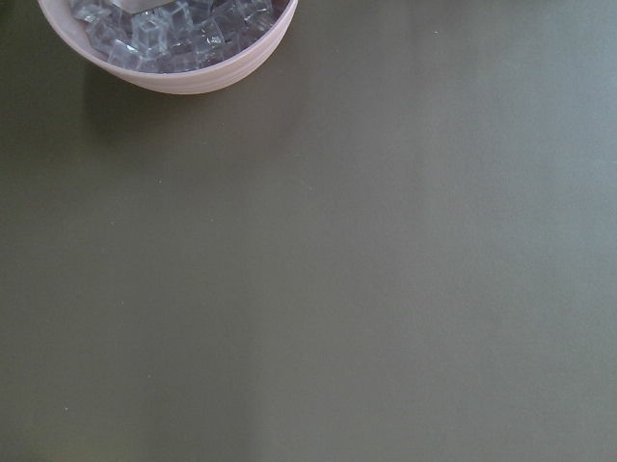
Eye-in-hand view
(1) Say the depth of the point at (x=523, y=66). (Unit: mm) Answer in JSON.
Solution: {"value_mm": 401}
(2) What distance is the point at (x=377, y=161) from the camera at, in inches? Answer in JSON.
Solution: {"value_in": 15.3}
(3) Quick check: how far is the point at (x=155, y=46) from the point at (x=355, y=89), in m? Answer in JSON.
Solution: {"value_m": 0.169}
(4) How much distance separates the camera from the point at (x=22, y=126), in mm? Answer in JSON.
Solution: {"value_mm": 395}
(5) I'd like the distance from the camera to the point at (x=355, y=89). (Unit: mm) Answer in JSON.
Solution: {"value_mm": 398}
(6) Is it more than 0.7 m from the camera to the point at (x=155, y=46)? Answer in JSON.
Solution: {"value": false}
